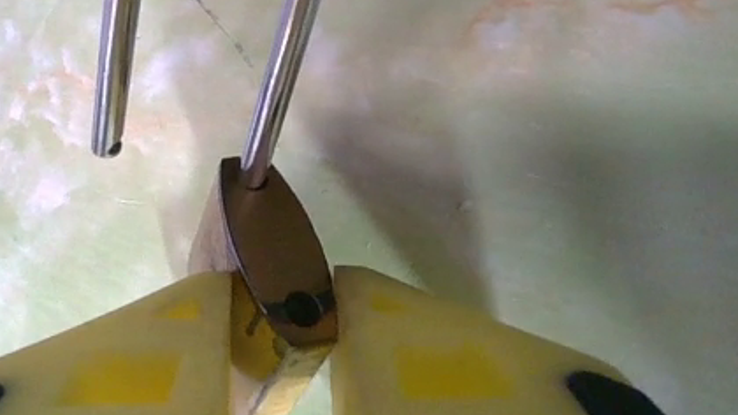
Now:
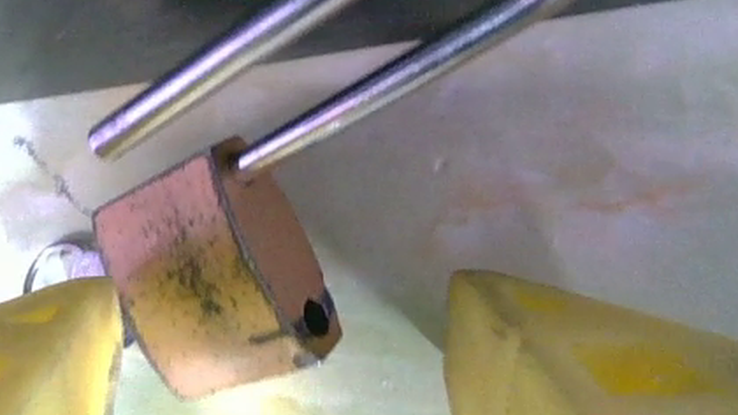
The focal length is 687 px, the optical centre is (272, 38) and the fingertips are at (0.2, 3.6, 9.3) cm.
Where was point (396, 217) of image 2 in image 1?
[442, 17]
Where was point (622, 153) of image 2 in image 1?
out of view
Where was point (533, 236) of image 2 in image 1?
[564, 35]
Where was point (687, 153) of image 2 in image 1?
out of view
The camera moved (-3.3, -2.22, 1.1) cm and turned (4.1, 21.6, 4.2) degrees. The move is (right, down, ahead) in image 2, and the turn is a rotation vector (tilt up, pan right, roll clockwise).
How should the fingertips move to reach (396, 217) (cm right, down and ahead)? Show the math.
In image 1: (442, 17)
Lens distortion: small
With the camera's turn undone = (442, 17) rotated by (-4.1, -21.6, -4.2) degrees = (179, 64)
Parallax in x = 179 − 396 = -217 px
Pixels from centre = 179 − 272 = -93 px
Depth = (focal length × move right − pixels from centre × move ahead) / parallax = (687 × (-3.3) − (-93) × 1.1) / (-217) = (-2267.1 − (-102.3)) / (-217) = -2164.8 / (-217) = 10.0 cm
Right of the camera = (x − centre x) × depth / focal length = (396 − 272) × 10.0 / 687 = 1.8 cm
Down from the camera = (y − centre y) × depth / focal length = (217 − 38) × 10.0 / 687 = 2.6 cm
Offset = (right, down, depth) − fingertips = (1.8, 2.6, 10.0) − (0.2, 3.6, 9.3) = (1.6, -1.0, 0.7) cm
Is that point where the fingertips would close? maybe
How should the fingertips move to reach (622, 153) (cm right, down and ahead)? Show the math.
In image 1: out of view, so can't triangulate
Depth by eye ≈ 9.3 cm
Right of the camera = (x − centre x) × depth / focal length = (622 − 272) × 9.3 / 687 = 4.7 cm
Down from the camera = (y − centre y) × depth / focal length = (153 − 38) × 9.3 / 687 = 1.6 cm
Offset = (right, down, depth) − fingertips = (4.7, 1.6, 9.3) − (0.2, 3.6, 9.3) = (4.5, -2.0, 0.0) cm
Is that point where the fingertips would close? maybe
